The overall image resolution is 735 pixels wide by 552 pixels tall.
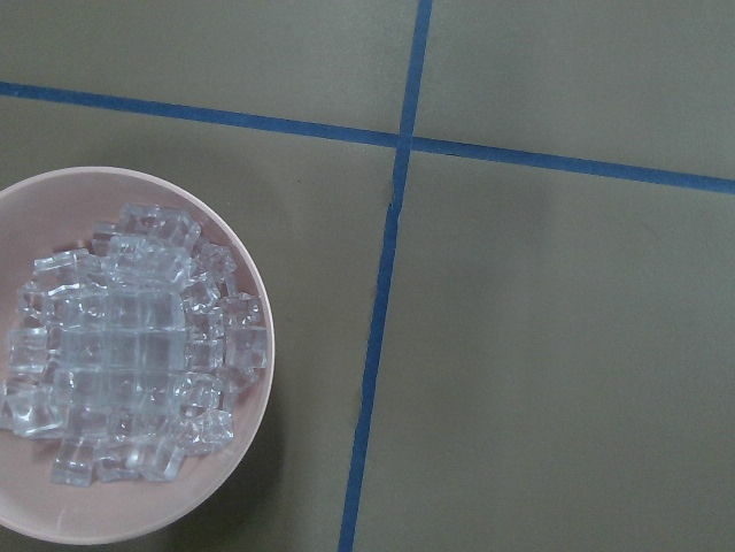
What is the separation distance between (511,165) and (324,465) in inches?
9.96

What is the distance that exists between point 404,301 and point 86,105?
0.906ft

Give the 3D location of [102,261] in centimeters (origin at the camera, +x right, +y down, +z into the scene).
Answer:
(-16.6, -0.8, 33.1)

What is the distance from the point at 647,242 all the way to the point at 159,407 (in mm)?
349

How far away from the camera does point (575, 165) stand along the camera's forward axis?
1.261ft

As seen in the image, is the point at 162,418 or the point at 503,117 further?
the point at 503,117

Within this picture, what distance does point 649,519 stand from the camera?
0.370 metres

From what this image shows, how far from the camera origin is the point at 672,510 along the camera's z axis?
37.0 centimetres

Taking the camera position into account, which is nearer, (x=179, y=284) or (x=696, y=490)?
(x=179, y=284)

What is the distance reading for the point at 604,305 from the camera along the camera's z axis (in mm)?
379

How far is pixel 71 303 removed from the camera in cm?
32.8

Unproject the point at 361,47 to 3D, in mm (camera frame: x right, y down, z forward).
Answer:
(-6, -167, 392)

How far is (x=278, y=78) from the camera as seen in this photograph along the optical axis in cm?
39.1

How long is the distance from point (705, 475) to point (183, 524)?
36.9 centimetres

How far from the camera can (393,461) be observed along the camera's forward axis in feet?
1.230

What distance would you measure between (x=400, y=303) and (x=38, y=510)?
0.827ft

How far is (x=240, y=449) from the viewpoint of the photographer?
0.293 meters

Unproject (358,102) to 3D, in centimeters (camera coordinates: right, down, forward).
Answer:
(-0.7, -12.6, 38.9)

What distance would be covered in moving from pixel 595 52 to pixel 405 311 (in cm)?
23.5

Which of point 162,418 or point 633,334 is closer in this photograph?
point 162,418

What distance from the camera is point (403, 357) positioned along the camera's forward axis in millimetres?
379
